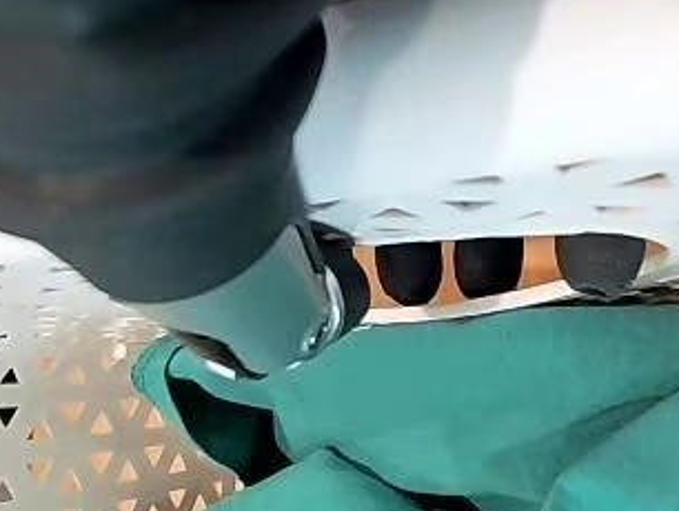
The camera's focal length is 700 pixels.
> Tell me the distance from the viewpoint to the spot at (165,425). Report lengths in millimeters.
Approximately 247 millimeters.
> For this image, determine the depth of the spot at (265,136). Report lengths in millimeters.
The camera is 63 millimeters from the spot at (265,136).
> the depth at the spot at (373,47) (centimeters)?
That's 7.4 centimeters.
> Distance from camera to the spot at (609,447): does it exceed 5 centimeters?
Yes
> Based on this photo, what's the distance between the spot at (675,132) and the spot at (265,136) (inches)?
That's roughly 1.5 inches.
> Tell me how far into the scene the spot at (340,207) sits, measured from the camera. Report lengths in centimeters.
The camera is 8.4 centimeters from the spot at (340,207).
